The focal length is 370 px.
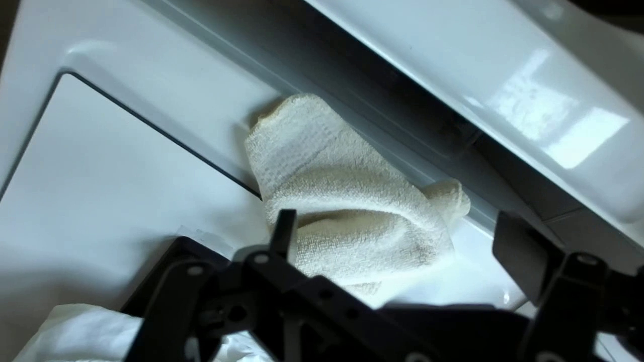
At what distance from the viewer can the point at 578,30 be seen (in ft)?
0.911

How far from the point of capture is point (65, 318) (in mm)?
313

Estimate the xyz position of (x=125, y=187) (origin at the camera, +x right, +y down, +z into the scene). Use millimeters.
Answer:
(-172, 4, 318)

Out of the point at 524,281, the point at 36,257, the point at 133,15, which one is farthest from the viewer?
the point at 36,257

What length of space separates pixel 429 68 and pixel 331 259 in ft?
0.546

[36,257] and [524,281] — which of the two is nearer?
[524,281]

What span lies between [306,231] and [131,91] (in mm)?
175

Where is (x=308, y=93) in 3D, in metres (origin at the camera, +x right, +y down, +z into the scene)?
(-0.012, -0.068, 0.283)

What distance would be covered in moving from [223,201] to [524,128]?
0.257m

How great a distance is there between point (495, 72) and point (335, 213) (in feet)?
0.532

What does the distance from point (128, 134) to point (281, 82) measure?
0.129 m

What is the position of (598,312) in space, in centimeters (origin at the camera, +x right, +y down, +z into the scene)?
(6.3, 3.0, 8.5)

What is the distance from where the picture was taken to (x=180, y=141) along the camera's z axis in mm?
304

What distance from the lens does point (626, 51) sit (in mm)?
288

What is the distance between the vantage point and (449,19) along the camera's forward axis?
0.842 feet

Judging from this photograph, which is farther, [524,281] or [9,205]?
[9,205]

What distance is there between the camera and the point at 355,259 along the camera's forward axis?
312 millimetres

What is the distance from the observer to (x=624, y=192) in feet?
1.067

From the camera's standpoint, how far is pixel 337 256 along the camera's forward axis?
303 mm

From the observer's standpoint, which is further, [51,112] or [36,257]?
[36,257]

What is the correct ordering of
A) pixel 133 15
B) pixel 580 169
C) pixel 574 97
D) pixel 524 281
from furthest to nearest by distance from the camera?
pixel 580 169
pixel 574 97
pixel 133 15
pixel 524 281

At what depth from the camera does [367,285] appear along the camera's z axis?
1.232 feet

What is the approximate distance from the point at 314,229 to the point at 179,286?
208 millimetres
